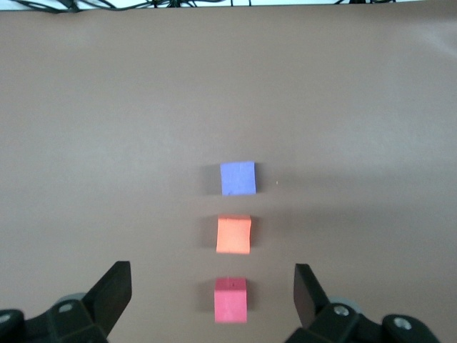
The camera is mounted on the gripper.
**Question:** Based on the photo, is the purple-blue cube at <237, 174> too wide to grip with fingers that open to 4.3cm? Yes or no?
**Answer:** yes

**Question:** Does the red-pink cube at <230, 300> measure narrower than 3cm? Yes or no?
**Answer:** no

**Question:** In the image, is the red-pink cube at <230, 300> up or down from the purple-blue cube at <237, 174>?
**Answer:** down

